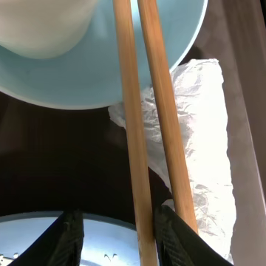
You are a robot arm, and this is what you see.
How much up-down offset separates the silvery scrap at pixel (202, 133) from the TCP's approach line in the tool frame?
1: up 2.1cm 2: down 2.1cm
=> 1
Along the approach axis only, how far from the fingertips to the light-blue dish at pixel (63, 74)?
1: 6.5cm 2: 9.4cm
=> 1
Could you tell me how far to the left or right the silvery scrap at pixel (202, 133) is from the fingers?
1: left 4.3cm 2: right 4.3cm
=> 2
